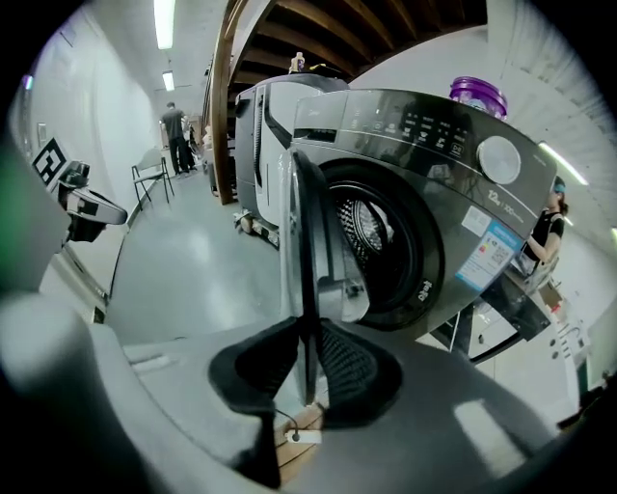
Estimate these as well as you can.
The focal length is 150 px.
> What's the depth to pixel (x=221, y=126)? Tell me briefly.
The camera sees pixel (x=221, y=126) at a depth of 105.4cm.
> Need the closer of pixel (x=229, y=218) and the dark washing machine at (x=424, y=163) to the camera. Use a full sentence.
Comparing pixel (x=229, y=218) with the dark washing machine at (x=424, y=163), the nearer to the camera is the dark washing machine at (x=424, y=163).
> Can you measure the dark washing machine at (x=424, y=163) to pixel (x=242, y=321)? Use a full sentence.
The vector from the dark washing machine at (x=424, y=163) to pixel (x=242, y=321) has a length of 88.0cm.
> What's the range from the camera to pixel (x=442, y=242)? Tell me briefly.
The distance between the lens and pixel (x=442, y=242) is 19.1cm.
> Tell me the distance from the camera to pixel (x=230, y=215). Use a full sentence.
Relative to the camera, pixel (x=230, y=215) sits at a depth of 141.1cm.
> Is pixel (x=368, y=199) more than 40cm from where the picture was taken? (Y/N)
N
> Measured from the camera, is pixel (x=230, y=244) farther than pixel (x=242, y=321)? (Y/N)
Y
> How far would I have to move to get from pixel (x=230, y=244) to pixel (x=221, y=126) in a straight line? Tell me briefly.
Measured in 3D, the distance from pixel (x=230, y=244) to pixel (x=221, y=126) is 118.3cm.
